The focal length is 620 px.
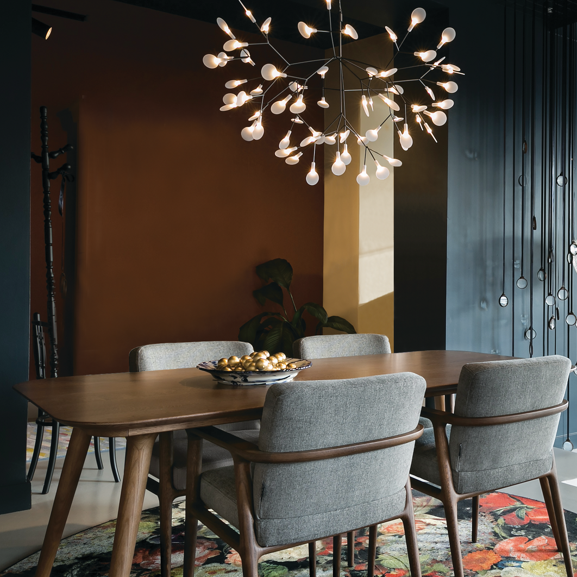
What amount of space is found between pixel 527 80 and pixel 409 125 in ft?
2.77

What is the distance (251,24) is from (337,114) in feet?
3.74

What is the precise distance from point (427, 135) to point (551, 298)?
1.28m

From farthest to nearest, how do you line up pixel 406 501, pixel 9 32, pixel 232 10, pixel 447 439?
pixel 232 10 > pixel 9 32 > pixel 447 439 > pixel 406 501

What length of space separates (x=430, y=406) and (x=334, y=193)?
291 centimetres

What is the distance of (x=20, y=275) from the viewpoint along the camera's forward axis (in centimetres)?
287

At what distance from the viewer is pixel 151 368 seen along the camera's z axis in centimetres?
245

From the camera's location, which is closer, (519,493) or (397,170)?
(519,493)

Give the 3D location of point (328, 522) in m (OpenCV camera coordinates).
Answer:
(0.10, 0.61, 1.61)

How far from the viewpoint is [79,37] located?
4.60 metres

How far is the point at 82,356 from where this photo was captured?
465 centimetres

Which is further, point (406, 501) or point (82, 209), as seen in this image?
point (82, 209)

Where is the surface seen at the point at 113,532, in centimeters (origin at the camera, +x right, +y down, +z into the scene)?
(-73, 101, 257)

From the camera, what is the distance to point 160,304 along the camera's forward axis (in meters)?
4.89

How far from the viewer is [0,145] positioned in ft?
9.27

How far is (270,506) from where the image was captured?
1544 millimetres

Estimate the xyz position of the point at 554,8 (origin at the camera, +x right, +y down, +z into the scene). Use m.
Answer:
(1.76, -1.85, 4.08)

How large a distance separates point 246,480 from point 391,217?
3782 mm

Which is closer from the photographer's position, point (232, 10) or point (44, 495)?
point (44, 495)

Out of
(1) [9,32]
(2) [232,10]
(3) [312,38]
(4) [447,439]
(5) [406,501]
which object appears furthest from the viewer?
(3) [312,38]

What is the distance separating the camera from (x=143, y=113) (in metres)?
4.83

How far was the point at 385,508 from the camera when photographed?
173 centimetres

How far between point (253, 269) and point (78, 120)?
1.80 meters
